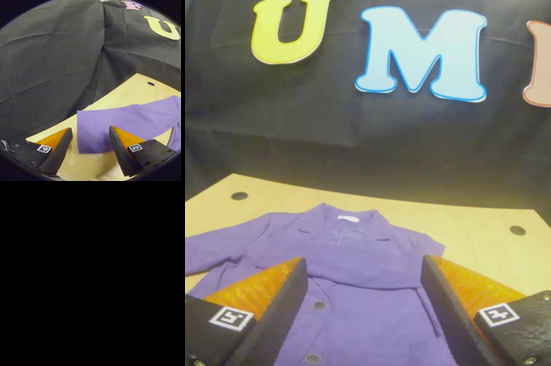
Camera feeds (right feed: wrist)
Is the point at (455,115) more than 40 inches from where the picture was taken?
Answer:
no
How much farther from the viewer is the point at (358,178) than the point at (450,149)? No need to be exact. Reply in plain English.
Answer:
The range offset of the point at (358,178) beyond the point at (450,149) is 4 inches.
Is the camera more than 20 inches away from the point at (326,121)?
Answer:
yes
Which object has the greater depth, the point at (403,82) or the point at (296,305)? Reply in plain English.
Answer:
Depth comparison of the point at (403,82) and the point at (296,305): the farther is the point at (403,82).
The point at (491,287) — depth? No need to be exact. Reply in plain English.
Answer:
The camera sees the point at (491,287) at a depth of 4 inches.
